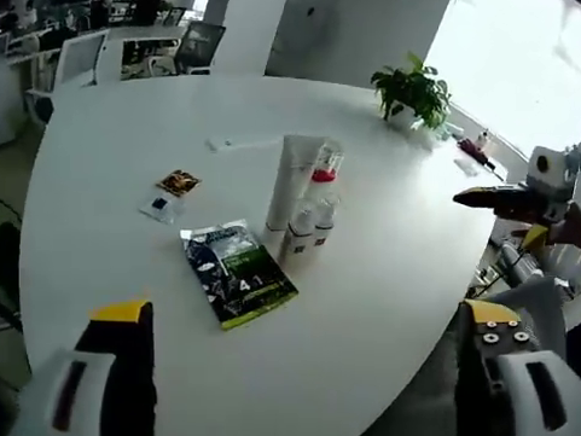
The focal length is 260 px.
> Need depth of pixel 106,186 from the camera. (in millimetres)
382
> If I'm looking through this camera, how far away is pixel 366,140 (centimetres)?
81.7
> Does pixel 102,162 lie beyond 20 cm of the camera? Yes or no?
yes
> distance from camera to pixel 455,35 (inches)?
63.1
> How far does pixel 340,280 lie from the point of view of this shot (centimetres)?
38.4
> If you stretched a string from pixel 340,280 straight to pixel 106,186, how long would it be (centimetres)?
44.3
